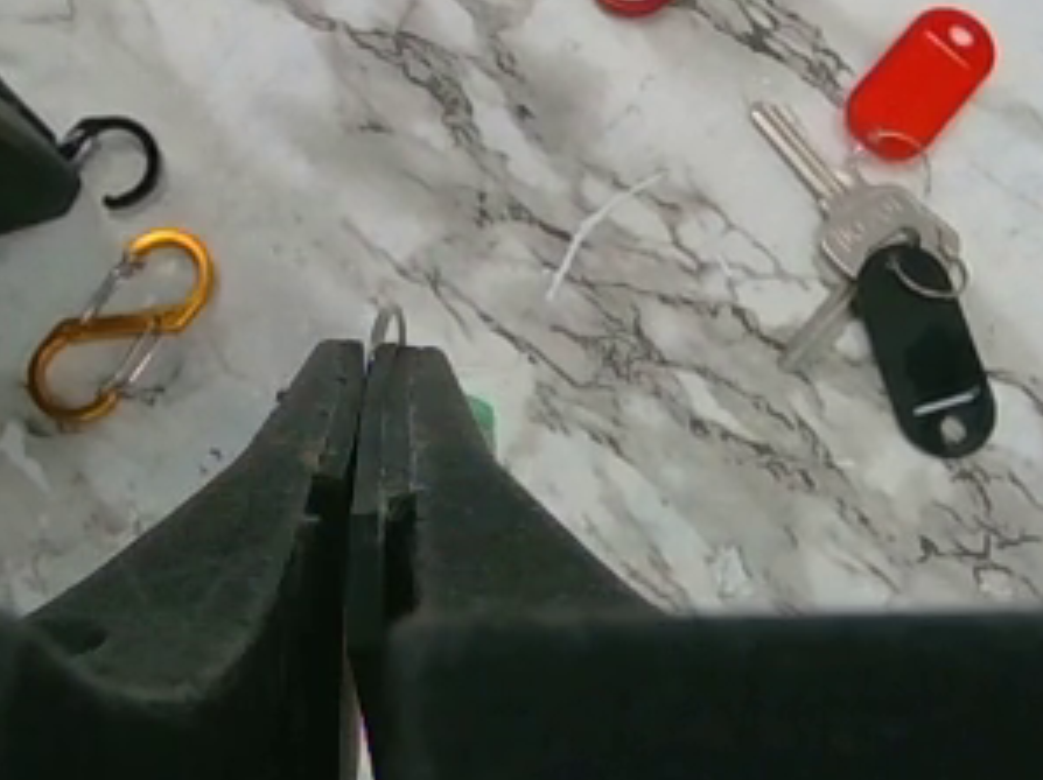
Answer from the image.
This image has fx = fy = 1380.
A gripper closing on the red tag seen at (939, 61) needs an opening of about 2 cm.
